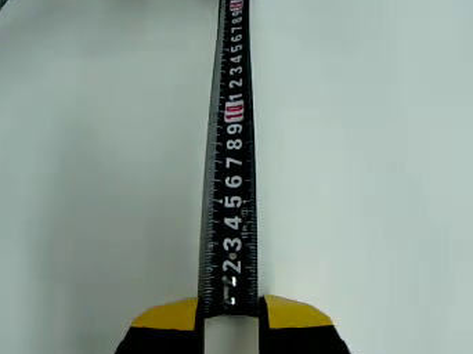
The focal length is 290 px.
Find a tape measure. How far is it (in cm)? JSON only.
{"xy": [228, 264], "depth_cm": 11.6}
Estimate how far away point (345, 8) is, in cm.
21.9
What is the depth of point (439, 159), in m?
0.163
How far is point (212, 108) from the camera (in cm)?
16.5
